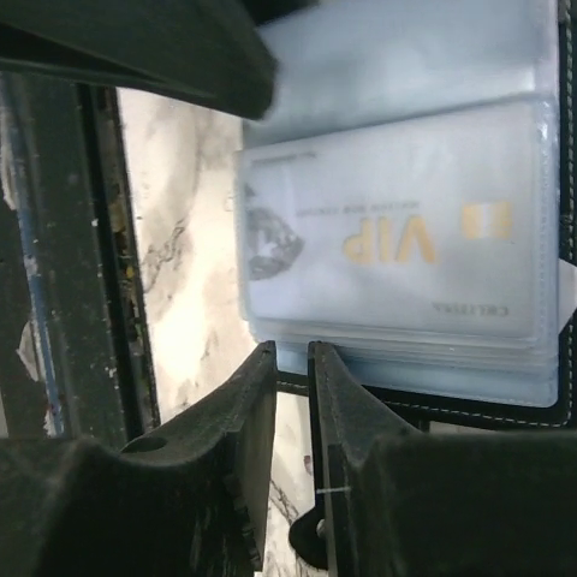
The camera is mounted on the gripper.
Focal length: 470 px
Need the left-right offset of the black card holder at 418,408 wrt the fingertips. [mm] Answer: 37 to the right
